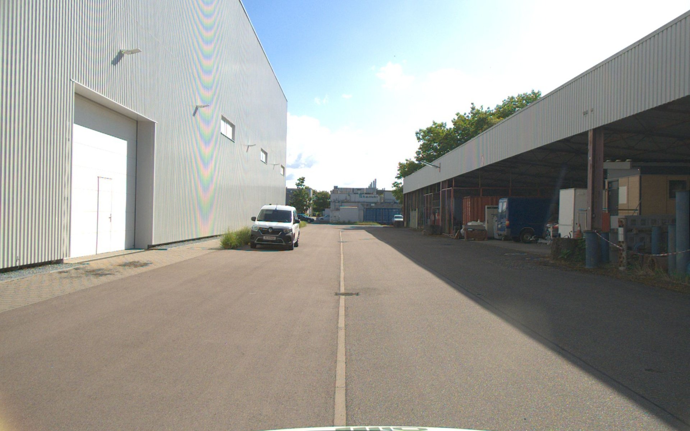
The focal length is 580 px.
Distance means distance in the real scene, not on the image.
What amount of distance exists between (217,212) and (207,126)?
16.4 ft

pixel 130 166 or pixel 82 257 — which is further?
pixel 130 166

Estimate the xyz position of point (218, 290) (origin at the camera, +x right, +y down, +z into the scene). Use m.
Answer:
(-2.60, 1.46, 11.38)

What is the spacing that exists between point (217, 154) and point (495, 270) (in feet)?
66.0

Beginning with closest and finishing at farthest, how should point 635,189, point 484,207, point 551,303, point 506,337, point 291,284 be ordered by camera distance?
point 506,337
point 551,303
point 291,284
point 635,189
point 484,207

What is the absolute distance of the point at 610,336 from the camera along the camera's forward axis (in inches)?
284

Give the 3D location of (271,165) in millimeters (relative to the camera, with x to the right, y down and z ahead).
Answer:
(-7605, -4330, 55969)

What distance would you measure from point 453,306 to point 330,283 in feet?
14.1

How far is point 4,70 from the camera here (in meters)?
11.5

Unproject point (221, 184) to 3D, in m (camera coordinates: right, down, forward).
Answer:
(-7.25, -1.46, 32.73)

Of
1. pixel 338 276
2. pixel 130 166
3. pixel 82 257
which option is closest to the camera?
pixel 338 276

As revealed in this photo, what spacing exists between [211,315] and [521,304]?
16.8 feet

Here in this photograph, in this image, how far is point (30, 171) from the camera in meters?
12.6

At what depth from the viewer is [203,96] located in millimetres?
28093

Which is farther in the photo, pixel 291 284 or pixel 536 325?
pixel 291 284

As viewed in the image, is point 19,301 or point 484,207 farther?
point 484,207

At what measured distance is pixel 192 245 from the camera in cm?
2427

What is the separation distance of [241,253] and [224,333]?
1373 centimetres

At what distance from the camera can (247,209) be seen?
4167 centimetres

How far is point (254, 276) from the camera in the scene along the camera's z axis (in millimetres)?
14232

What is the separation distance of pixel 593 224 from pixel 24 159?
1529cm

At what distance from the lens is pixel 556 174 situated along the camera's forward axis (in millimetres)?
48140

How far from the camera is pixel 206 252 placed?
819 inches
